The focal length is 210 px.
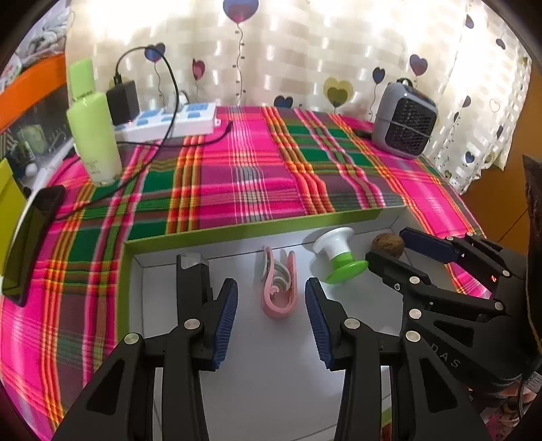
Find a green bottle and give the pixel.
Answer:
[93, 136]

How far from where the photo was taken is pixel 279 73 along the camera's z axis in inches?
12.93

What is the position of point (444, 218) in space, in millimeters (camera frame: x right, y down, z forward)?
(258, -19, 230)

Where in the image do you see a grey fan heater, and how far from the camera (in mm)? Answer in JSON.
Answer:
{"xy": [405, 124], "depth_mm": 259}

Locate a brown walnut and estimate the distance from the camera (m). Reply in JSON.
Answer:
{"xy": [388, 243], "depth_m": 0.150}

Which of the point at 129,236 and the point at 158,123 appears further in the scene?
the point at 158,123

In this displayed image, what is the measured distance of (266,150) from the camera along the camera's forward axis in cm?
25.4

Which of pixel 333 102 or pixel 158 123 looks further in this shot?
pixel 333 102

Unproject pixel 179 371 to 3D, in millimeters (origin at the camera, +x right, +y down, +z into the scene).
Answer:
(-29, 45, 51)

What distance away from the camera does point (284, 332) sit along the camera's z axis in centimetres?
12.7

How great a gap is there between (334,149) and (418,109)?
17.3 cm

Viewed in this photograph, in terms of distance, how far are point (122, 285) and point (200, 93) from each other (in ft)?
1.28

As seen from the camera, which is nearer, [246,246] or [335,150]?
[246,246]

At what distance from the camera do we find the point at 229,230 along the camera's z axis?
0.13 meters

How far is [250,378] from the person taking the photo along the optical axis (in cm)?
10.6

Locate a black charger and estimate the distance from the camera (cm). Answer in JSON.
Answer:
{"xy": [123, 102], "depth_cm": 20.5}

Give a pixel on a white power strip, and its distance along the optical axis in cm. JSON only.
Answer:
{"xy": [166, 120], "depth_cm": 24.2}

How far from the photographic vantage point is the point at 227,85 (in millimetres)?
334

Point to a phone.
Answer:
[32, 237]

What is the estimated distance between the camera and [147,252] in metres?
0.13

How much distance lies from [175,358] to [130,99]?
0.34 metres

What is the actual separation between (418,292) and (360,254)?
0.08 metres

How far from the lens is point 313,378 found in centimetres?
10.9
